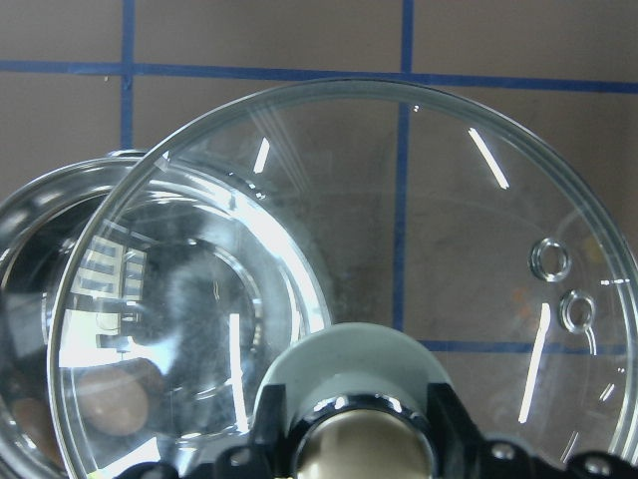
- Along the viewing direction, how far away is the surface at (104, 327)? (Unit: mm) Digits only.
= 220
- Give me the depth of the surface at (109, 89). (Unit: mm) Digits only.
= 401
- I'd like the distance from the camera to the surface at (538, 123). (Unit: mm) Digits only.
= 415
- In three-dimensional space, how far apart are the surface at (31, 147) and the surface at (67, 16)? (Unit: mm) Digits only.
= 118
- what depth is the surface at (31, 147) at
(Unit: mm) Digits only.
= 401
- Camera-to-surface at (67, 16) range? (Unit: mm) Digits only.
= 397
